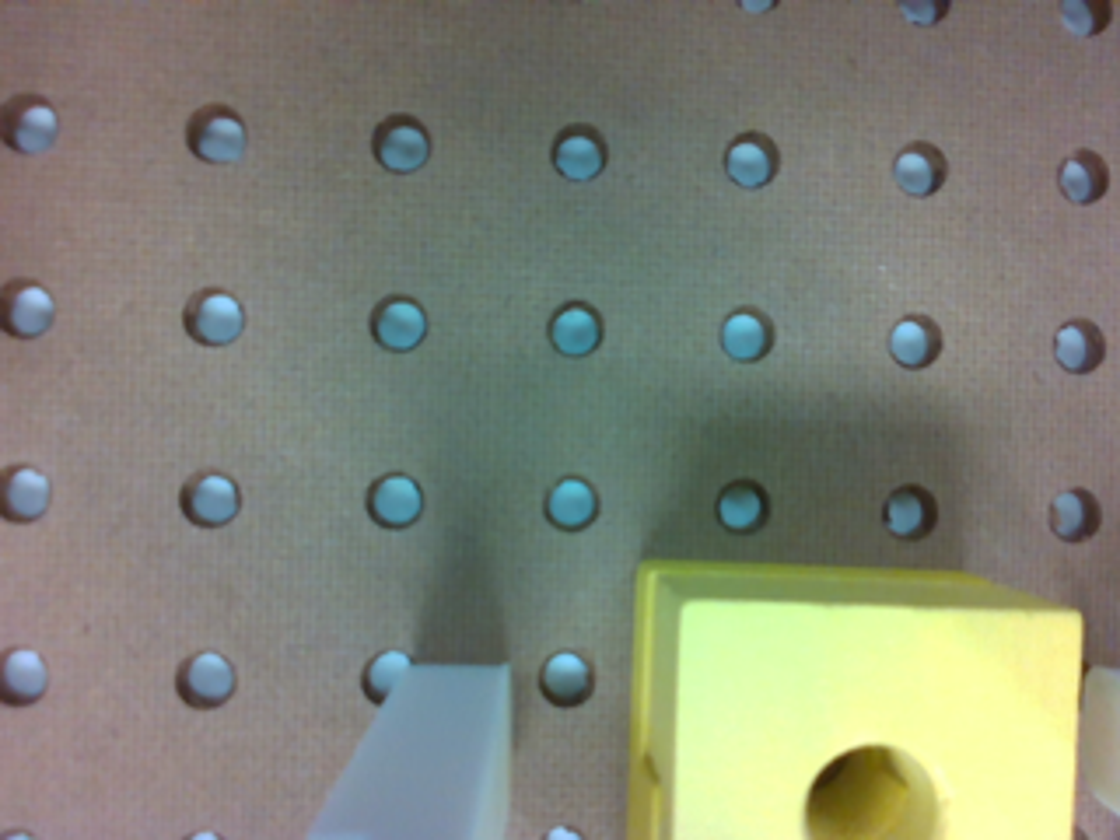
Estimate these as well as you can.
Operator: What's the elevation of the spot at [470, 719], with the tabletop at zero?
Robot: 2.5 cm
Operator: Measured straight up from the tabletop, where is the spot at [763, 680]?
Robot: 3.1 cm
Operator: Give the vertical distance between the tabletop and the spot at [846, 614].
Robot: 3.1 cm
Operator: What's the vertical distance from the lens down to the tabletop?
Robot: 15.5 cm
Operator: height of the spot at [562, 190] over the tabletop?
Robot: 0.0 cm
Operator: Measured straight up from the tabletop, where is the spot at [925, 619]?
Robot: 3.1 cm
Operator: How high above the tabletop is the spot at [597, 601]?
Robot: 0.0 cm
